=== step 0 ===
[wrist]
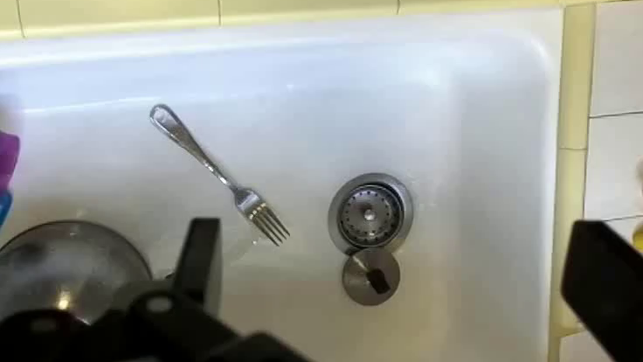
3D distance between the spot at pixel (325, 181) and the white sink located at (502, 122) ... 213 mm.
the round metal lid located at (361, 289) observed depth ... 813 mm.
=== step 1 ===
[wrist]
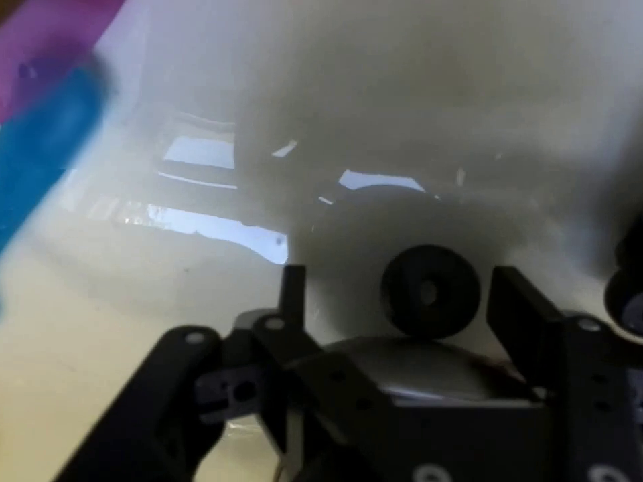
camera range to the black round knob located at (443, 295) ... 168 mm.
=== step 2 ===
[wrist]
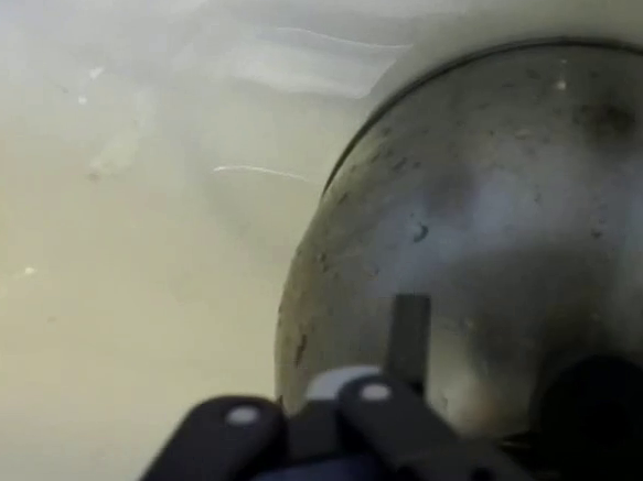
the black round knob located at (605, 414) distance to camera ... 160 mm.
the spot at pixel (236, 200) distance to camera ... 322 mm.
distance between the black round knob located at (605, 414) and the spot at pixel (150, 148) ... 212 mm.
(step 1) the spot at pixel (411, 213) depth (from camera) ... 160 mm.
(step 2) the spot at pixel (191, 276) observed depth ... 344 mm.
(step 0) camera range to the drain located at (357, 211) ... 799 mm.
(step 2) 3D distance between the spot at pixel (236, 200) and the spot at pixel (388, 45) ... 87 mm.
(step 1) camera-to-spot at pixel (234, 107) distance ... 142 mm.
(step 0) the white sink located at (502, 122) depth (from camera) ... 742 mm.
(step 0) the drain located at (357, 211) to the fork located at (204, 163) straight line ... 200 mm.
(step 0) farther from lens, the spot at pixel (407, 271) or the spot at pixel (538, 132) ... The spot at pixel (407, 271).
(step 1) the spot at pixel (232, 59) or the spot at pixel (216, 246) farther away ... The spot at pixel (216, 246).
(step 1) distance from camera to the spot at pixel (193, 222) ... 163 mm.
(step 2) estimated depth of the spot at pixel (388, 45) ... 277 mm.
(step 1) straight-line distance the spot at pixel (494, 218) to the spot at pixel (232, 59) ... 94 mm.
